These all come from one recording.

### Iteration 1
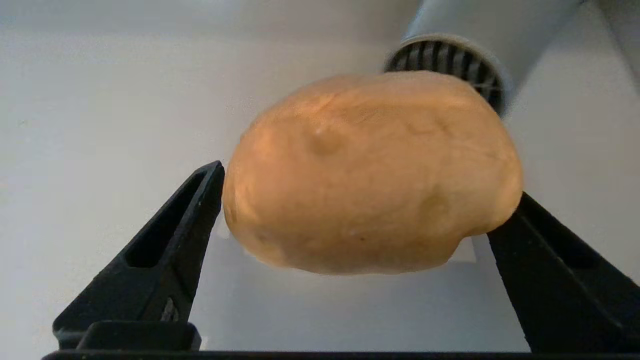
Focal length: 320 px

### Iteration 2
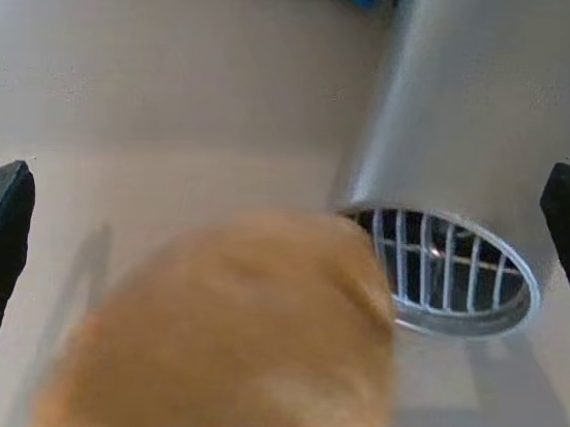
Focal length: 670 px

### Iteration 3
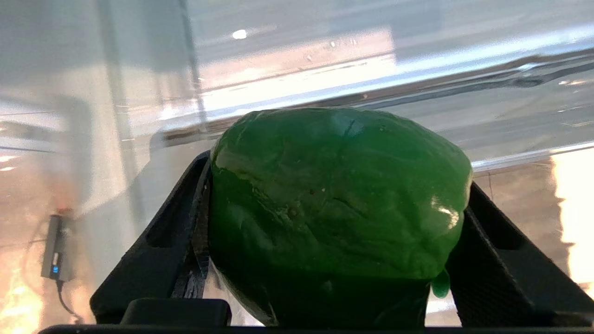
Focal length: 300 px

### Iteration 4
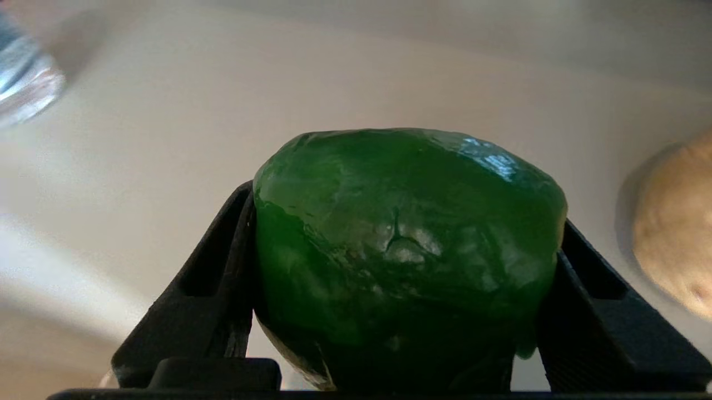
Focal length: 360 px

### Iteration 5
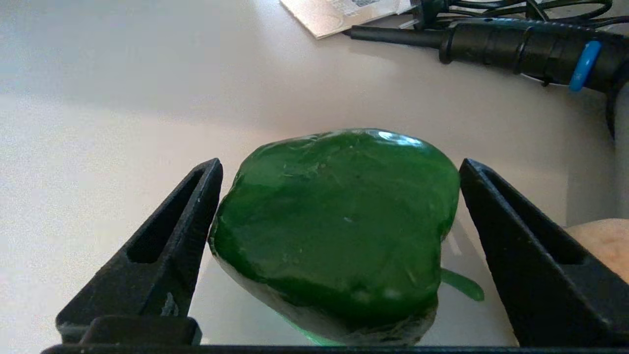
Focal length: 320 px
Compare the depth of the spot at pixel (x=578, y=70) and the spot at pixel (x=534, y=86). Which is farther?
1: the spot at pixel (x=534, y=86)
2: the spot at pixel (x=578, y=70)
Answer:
1
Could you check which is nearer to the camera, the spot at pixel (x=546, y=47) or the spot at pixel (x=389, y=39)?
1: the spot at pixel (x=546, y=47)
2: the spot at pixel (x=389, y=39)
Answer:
1
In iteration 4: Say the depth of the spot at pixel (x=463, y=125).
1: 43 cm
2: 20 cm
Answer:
2
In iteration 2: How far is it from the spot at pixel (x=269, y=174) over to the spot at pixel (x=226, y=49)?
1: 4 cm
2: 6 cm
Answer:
2
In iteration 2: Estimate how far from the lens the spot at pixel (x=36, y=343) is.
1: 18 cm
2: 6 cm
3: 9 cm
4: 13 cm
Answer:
1
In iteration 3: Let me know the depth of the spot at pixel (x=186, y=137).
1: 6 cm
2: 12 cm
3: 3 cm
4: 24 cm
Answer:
4
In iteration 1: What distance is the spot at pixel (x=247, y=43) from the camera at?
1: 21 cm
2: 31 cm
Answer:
1
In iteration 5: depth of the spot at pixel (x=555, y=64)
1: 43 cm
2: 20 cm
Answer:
2
